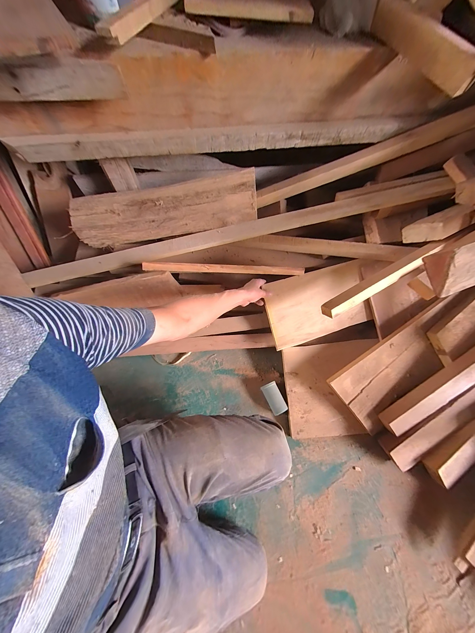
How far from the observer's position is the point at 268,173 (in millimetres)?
755

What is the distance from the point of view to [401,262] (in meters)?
0.618

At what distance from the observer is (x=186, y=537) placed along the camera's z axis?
1.343 feet

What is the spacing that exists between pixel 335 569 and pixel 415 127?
130.8cm

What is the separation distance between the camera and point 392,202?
65.0cm

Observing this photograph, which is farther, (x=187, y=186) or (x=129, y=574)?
(x=187, y=186)

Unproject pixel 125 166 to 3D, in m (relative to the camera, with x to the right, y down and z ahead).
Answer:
(-0.346, -0.461, 0.626)

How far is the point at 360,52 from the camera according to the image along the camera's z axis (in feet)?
1.559

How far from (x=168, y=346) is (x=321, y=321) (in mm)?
570

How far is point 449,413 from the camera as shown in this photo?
62.2 cm

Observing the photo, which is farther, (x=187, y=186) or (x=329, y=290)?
(x=329, y=290)

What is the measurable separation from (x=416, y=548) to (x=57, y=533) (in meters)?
0.914

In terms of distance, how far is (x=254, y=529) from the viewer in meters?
0.599

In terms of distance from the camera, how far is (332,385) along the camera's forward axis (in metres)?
0.643

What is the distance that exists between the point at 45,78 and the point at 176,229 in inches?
14.45

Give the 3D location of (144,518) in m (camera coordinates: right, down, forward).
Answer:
(-0.172, 0.371, 0.374)

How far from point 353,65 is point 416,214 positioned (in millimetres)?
485

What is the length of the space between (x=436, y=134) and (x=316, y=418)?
3.080 feet

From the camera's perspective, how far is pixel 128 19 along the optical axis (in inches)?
15.45

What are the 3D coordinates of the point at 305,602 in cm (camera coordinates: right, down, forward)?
(18.4, 76.8, 54.7)

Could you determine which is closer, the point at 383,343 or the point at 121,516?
the point at 121,516

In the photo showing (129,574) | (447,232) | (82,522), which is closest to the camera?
(82,522)

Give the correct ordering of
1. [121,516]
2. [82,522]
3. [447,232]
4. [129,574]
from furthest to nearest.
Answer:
[447,232] > [129,574] > [121,516] > [82,522]
